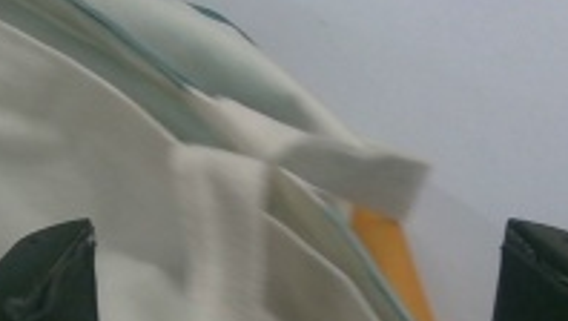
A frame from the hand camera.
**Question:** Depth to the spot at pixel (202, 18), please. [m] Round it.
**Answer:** Approximately 0.28 m.

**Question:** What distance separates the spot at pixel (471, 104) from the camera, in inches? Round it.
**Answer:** Approximately 14 in.

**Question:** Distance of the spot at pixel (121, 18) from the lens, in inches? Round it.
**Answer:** Approximately 11 in.

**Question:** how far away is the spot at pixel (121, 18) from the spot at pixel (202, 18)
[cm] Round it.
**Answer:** Approximately 4 cm.

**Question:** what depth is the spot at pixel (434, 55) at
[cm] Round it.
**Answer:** Approximately 38 cm.

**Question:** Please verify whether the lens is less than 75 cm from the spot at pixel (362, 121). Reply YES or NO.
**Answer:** YES.

